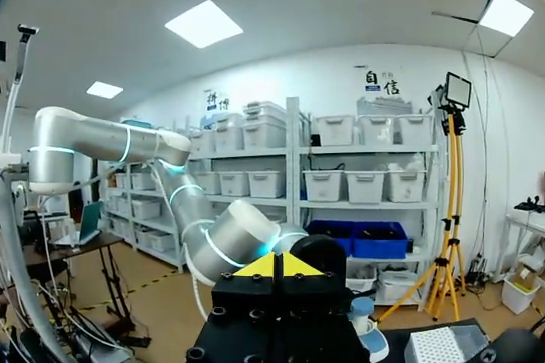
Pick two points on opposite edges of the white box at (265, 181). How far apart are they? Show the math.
Real size ≈ 22.6 cm
Edge pixels: (265, 171), (265, 197)
Size in pixels = 197 - 171 = 26 px
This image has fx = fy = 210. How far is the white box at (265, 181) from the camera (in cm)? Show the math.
Distance = focal length · real size / size in pixels = 210 · 22.6 / 26 = 182.5 cm
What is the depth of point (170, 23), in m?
1.41
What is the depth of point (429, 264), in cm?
129.4
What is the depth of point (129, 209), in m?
2.58
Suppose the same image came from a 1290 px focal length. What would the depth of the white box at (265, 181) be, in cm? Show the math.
Distance = focal length · real size / size in pixels = 1290 · 22.6 / 26 = 1121.3 cm
